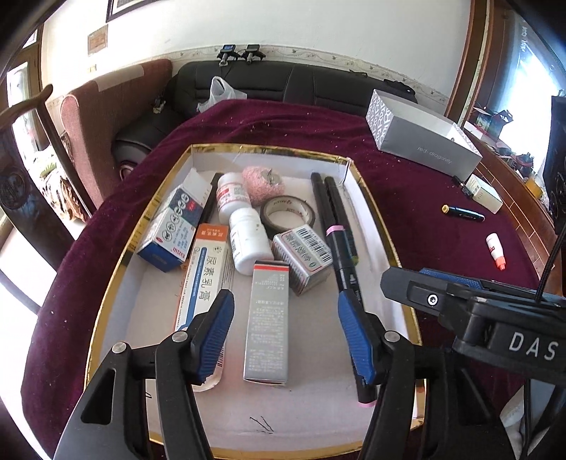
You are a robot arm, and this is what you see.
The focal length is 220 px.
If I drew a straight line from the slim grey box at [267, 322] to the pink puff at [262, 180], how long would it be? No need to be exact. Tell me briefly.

Somewhere around 0.16 m.

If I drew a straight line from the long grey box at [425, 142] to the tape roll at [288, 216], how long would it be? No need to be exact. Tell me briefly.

Somewhere around 0.38 m.

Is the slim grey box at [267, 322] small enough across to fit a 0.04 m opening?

yes

